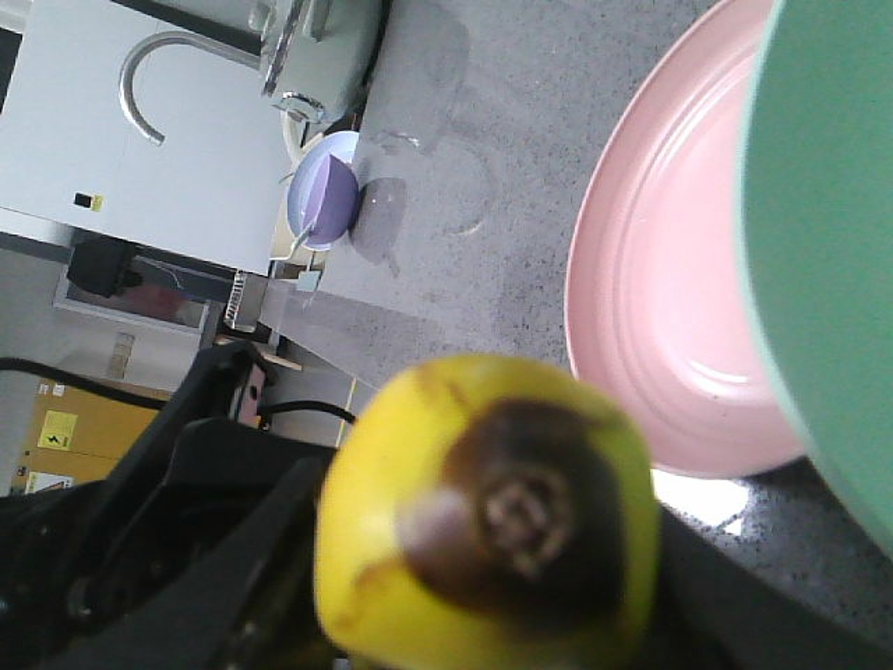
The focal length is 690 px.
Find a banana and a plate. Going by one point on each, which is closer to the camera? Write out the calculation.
Banana: at (489, 524), depth ≈ 6.9 cm
Plate: at (656, 320), depth ≈ 31.1 cm
Depths: 6.9 < 31.1
Closer: banana
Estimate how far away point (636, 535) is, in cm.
7.6
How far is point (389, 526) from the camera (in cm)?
7.2
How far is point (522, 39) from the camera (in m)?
0.555
